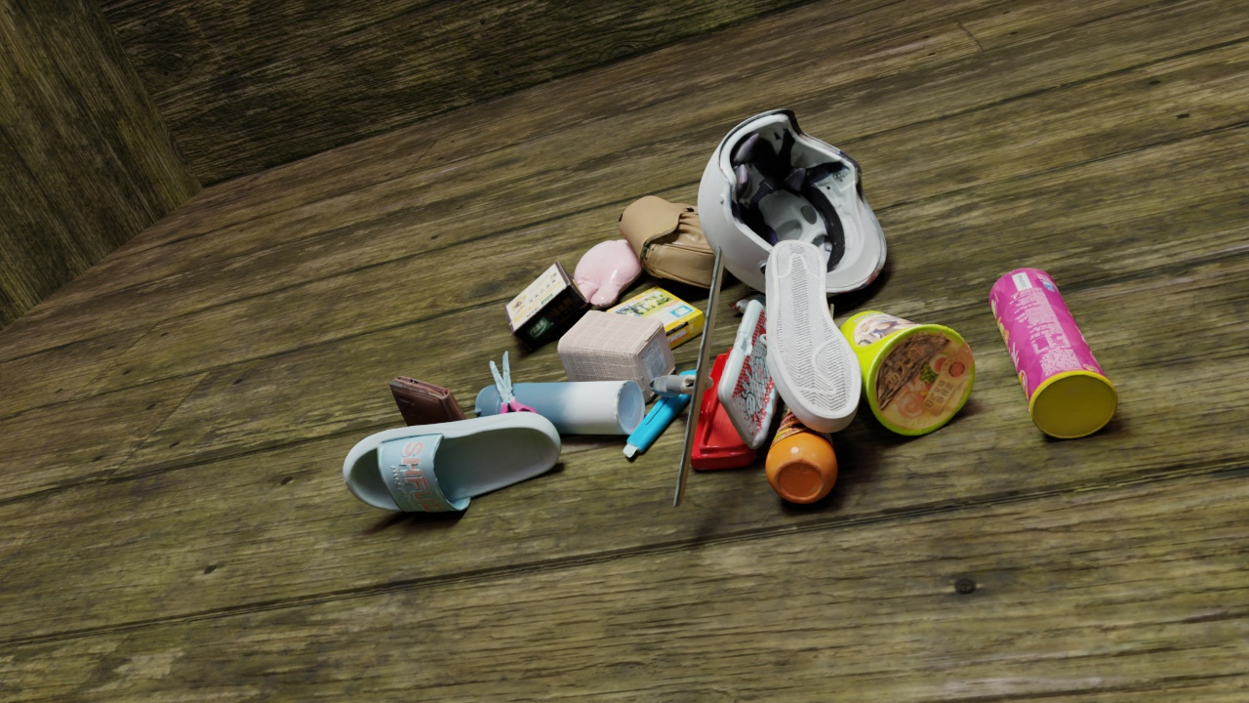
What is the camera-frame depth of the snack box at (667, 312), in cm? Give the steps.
Edge pixels: (607, 311), (703, 327)
Physical size across the line of sight ≈ 13.4 cm
Size in pixels = √((703 − 607)² + (327 − 311)²) = 97 px
Focal length ≈ 900 px
Depth = focal length × physical size ÷ size in pixels = 900 × 13.4 ÷ 97 = 124.3 cm
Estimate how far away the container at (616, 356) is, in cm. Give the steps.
Edge pixels: (560, 357), (674, 358)
Physical size across the line of sight ≈ 14.2 cm
Size in pixels = √((674 − 560)² + (358 − 357)²) = 114 px
Depth = focal length × physical size ÷ size in pixels = 900 × 14.2 ÷ 114 = 112.1 cm
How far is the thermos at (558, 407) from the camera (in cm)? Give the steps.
Edge pixels: (475, 407), (644, 407)
Physical size across the line of sight ≈ 20.5 cm
Size in pixels = 644 − 475 = 169 px
Depth = focal length × physical size ÷ size in pixels = 900 × 20.5 ÷ 169 = 109.2 cm
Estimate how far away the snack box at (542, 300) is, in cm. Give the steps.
Edge pixels: (514, 335), (575, 284)
Physical size across the line of sight ≈ 11.8 cm
Size in pixels = √((575 − 514)² + (335 − 284)²) = 80 px
Depth = focal length × physical size ÷ size in pixels = 900 × 11.8 ÷ 80 = 132.8 cm
